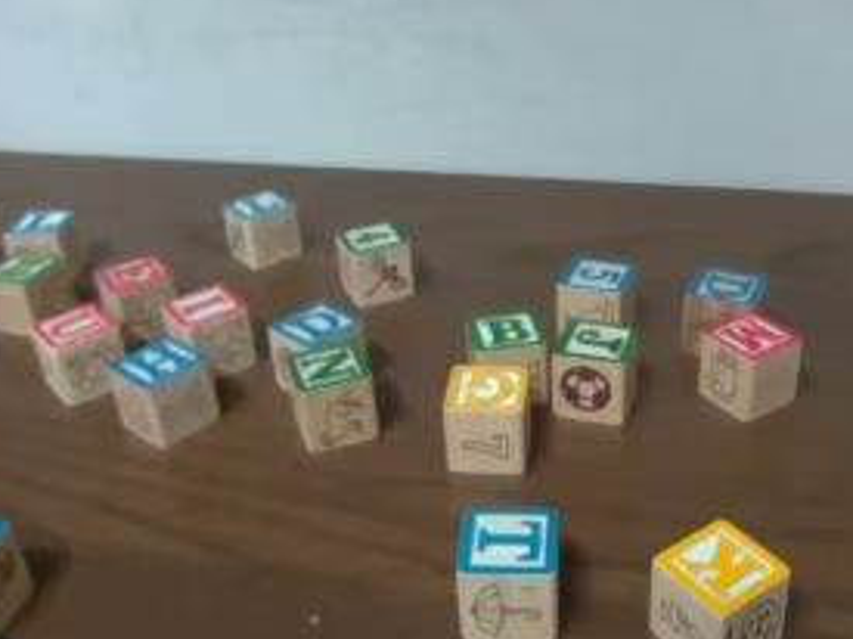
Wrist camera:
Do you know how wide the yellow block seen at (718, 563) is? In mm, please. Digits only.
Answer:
27
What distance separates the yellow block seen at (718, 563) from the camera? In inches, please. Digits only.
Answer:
11.8
